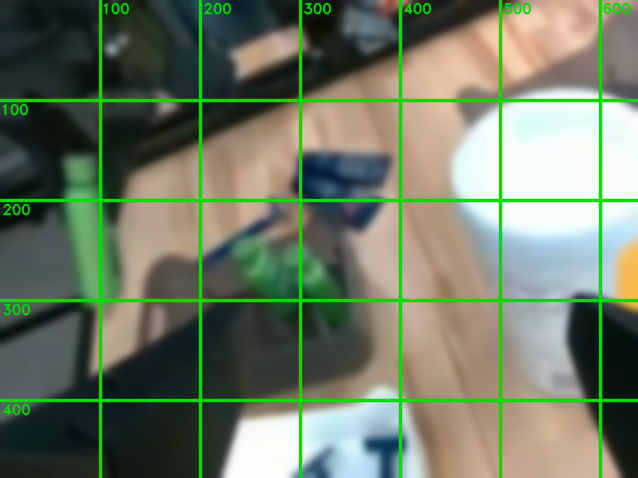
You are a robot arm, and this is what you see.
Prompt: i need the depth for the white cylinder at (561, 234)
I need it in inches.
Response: 10.6 in

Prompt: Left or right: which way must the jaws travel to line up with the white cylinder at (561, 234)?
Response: right

